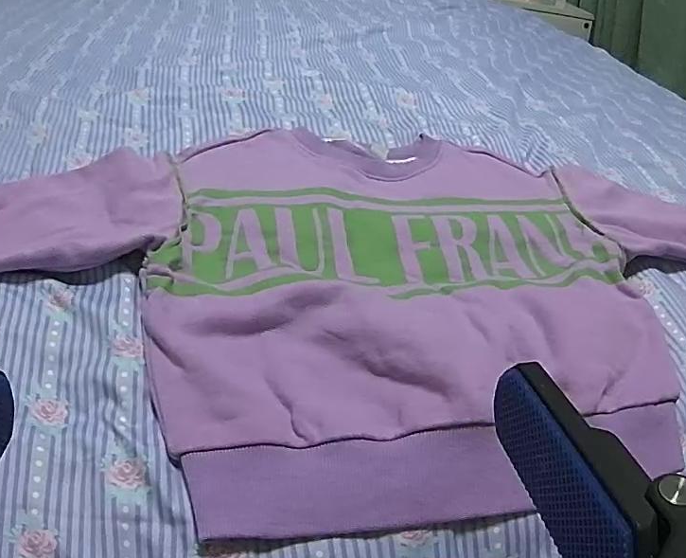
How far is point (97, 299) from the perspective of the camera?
364 millimetres

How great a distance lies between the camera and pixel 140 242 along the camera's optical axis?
1.259 feet

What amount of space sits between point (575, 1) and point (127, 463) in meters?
2.61

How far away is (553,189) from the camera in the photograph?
53.9 cm

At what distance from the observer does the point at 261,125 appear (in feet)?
1.83

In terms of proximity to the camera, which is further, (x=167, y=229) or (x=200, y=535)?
(x=167, y=229)

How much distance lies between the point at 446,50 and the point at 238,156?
0.50 meters

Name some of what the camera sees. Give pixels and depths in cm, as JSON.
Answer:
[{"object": "striped floral bedspread", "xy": [260, 51], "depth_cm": 72.4}, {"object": "small purple sweatshirt", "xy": [384, 317], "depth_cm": 36.8}, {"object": "nightstand", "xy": [545, 5], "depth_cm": 218.3}]

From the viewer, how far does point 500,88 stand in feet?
2.42

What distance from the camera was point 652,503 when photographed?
74 mm

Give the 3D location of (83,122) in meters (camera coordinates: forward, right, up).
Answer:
(0.521, -0.255, 0.152)

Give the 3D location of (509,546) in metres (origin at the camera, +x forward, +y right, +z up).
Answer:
(0.303, 0.099, -0.154)

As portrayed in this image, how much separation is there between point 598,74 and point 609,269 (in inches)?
24.54

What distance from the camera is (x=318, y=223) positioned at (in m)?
0.45

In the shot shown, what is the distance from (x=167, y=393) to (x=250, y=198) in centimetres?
19.3

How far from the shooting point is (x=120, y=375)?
32.6cm

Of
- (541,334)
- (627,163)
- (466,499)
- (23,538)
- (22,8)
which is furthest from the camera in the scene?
(22,8)

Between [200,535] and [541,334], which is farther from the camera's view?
[541,334]
